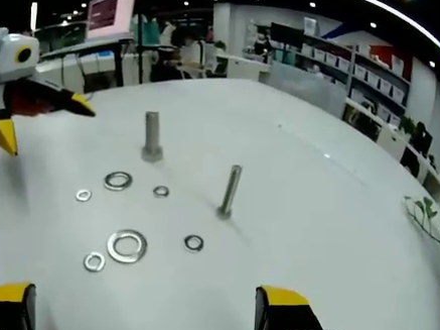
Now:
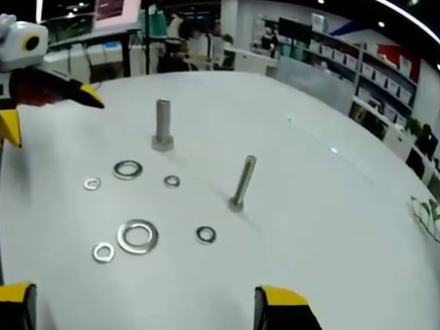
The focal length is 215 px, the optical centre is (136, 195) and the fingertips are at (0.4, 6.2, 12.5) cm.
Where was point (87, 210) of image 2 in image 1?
[78, 221]
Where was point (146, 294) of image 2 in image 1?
[136, 301]
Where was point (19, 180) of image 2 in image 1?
[15, 188]
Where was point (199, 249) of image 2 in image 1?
[188, 257]
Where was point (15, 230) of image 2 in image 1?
[11, 239]
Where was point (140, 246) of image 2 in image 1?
[129, 255]
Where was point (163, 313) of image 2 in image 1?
[153, 319]
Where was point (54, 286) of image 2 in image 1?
[51, 291]
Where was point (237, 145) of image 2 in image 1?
[226, 152]
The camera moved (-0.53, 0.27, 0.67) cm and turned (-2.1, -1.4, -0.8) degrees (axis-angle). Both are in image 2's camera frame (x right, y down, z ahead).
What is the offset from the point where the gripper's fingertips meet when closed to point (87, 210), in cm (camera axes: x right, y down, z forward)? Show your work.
In image 1: (78, 221)
Lens distortion: small
Corrected for the turn = (78, 221) rotated by (2.1, 1.4, 0.8) degrees = (84, 212)
Shift in x = 84 - 87 = -3 px, too small to triangulate
Depth ≈ 21.1 cm
Right of the camera ≈ -5.0 cm
Down from the camera ≈ 1.5 cm
Offset = (right, down, depth) - fingertips = (-5.0, 1.5, 21.1) - (0.4, 6.2, 12.5) = (-5.4, -4.7, 8.6) cm
Would closing now pinch that exact spot? no
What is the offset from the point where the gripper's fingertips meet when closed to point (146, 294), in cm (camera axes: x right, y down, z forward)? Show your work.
In image 1: (136, 301)
Lens distortion: too large to triangulate
Depth ≈ 14.6 cm
Right of the camera ≈ 0.7 cm
Down from the camera ≈ 7.3 cm
Offset = (right, down, depth) - fingertips = (0.7, 7.3, 14.6) - (0.4, 6.2, 12.5) = (0.3, 1.1, 2.1) cm
Would closing now pinch that exact spot? no
